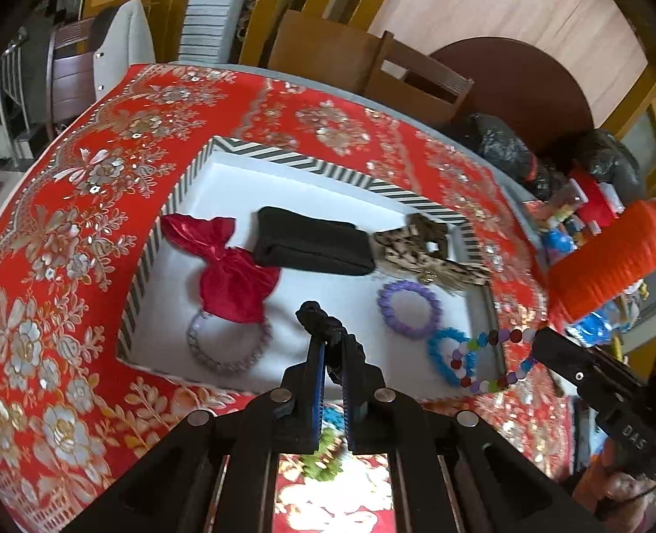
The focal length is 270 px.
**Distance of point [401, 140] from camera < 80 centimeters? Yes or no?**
Yes.

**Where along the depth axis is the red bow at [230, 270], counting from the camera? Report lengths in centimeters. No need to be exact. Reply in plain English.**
The red bow at [230, 270] sits 18 centimeters from the camera.

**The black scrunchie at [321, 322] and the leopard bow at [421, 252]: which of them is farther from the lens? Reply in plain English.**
Of the black scrunchie at [321, 322] and the leopard bow at [421, 252], the more remote from the camera is the leopard bow.

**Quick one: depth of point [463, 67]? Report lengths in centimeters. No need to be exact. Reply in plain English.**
Point [463, 67] lies at roughly 76 centimeters from the camera.

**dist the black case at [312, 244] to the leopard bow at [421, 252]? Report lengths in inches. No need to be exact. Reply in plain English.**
The black case at [312, 244] and the leopard bow at [421, 252] are 4 inches apart.

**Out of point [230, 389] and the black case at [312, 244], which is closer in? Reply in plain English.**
Between point [230, 389] and the black case at [312, 244], the one closer to the camera is point [230, 389].

